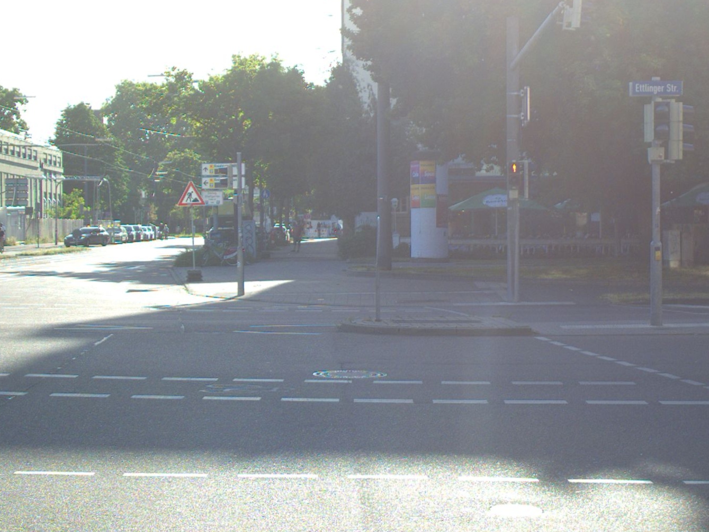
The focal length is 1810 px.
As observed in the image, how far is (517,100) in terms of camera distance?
4608cm

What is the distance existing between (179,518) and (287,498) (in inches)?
37.2

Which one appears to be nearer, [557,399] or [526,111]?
[557,399]

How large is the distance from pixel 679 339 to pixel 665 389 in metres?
6.00

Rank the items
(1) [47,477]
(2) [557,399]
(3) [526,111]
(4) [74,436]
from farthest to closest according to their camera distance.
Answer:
(3) [526,111]
(2) [557,399]
(4) [74,436]
(1) [47,477]

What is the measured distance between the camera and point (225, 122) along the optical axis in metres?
79.2

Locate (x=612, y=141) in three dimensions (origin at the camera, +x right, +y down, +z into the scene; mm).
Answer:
(6905, -3319, 48506)

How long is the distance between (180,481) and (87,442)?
6.57 feet

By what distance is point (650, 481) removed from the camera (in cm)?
1163

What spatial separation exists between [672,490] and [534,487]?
0.84m

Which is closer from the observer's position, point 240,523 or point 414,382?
point 240,523

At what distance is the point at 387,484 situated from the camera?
11368 mm

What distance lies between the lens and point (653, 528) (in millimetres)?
9885

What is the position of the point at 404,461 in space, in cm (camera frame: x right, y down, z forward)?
(34, 132, 1230)

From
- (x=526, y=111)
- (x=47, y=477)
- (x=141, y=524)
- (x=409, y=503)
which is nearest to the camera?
(x=141, y=524)

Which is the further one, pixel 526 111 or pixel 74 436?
pixel 526 111

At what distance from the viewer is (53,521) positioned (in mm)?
9627

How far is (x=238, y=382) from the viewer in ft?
59.2

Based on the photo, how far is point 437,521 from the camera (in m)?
9.87

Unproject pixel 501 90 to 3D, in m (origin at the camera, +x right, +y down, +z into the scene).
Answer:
(3.85, -4.58, 47.66)

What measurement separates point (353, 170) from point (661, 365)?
52839 mm

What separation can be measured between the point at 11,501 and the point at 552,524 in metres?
3.04

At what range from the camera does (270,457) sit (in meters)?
12.5
